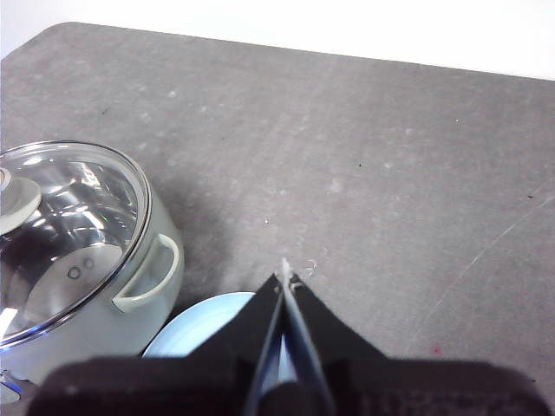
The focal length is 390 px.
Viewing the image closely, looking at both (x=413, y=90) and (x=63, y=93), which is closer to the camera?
(x=413, y=90)

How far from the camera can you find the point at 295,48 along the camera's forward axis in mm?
779

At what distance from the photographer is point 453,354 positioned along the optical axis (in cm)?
39.1

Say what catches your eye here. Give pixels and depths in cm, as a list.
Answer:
- steamer (148, 261): 35.4 cm

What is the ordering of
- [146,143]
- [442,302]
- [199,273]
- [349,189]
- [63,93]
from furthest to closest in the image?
1. [63,93]
2. [146,143]
3. [349,189]
4. [199,273]
5. [442,302]

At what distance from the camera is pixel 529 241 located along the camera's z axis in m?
0.47

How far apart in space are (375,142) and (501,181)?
17.9 centimetres

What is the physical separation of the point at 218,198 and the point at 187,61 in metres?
0.37

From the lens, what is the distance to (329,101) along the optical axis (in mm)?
660

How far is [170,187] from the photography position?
1.832 feet

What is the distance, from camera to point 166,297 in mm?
367

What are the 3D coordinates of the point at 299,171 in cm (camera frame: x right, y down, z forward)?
(2.2, -5.2, 56.4)

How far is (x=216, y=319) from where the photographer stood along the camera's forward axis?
42.0cm

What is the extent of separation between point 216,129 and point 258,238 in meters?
0.23

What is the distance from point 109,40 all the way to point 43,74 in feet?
0.51

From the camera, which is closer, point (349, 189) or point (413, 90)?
point (349, 189)

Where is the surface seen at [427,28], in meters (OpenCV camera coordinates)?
(0.243, -0.305, 0.671)

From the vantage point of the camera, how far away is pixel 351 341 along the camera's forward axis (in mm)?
85
